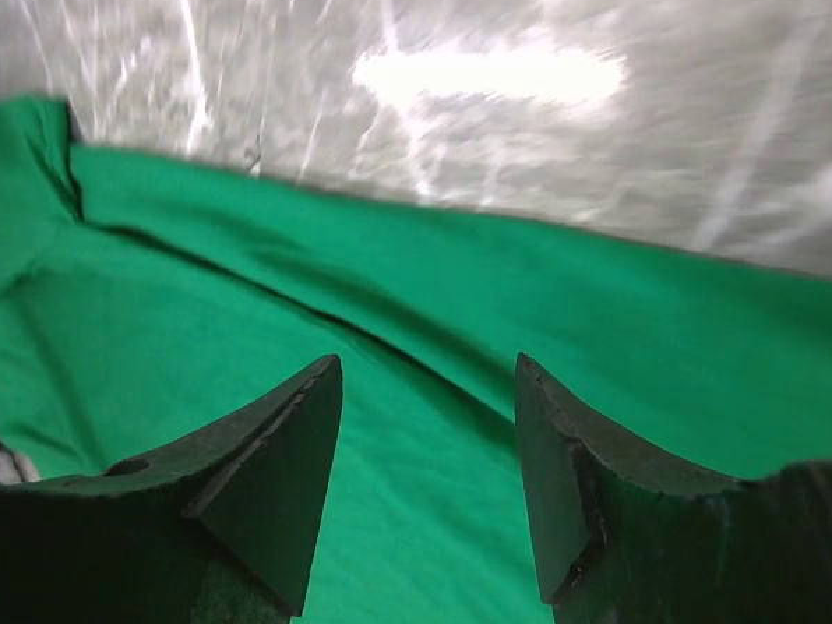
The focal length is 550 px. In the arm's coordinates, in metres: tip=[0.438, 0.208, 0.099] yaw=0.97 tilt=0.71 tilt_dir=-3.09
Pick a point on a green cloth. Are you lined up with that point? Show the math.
Green cloth: pixel (159, 288)
Going straight down, the gripper lands at: (528, 289)
Offset right in the picture: about -0.223 m
Offset up in the picture: about -0.030 m
Picture right, in the arm's axes = (cos(yaw), sin(yaw)) = (cos(0.97), sin(0.97)) = (0.565, 0.825)
Picture up, in the arm's axes = (-sin(yaw), cos(yaw)) = (-0.825, 0.565)
Move = offset right * picture right + offset up * picture up = -0.223 * (0.565, 0.825) + (-0.030) * (-0.825, 0.565) = (-0.101, -0.201) m
Target = tip + move = (0.438, 0.208) + (-0.101, -0.201) = (0.337, 0.007) m
Length of the move = sqrt((-0.101)^2 + (-0.201)^2) = 0.225 m
Lined up (within 0.02 m)? 0.225 >= 0.02, so no
